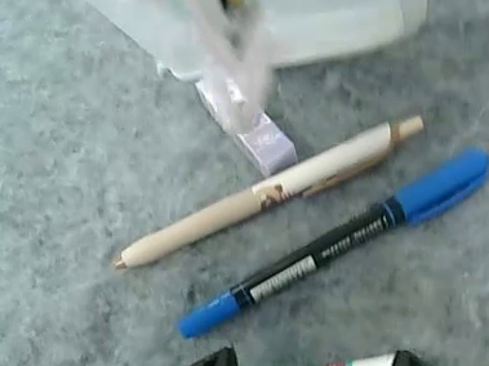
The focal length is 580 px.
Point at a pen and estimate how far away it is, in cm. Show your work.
Location: (434, 193)
Edges: (187, 337), (488, 161)
Span in the image = √((488 − 187)² + (337 − 161)²) = 349 px
Actual span ≈ 13.9 cm
Depth = focal length × actual span / span in the image = 580 × 13.9 / 349 = 23.1 cm
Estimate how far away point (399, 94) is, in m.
0.267
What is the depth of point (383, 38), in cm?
28.2
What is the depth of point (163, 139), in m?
0.284
